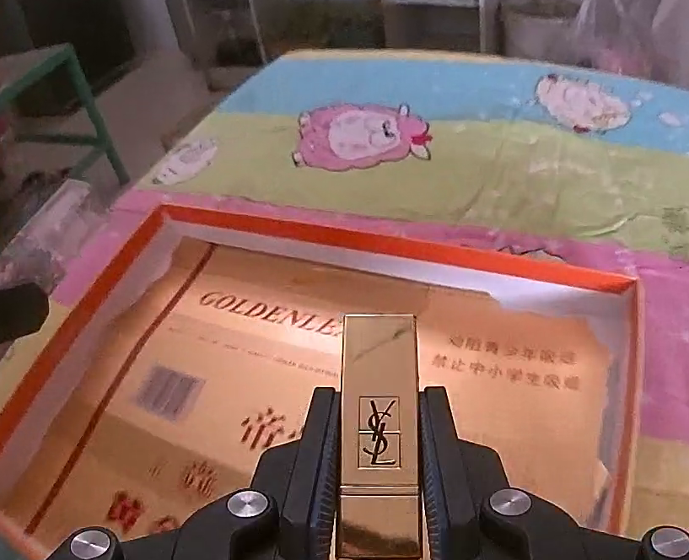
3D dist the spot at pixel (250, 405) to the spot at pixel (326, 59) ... 43 centimetres.
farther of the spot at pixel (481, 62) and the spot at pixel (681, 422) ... The spot at pixel (481, 62).
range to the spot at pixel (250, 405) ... 25 centimetres.
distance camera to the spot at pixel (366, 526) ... 10 centimetres.
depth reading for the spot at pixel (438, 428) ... 10 centimetres.
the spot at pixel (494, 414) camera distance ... 23 centimetres.
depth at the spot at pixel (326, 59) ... 55 centimetres.
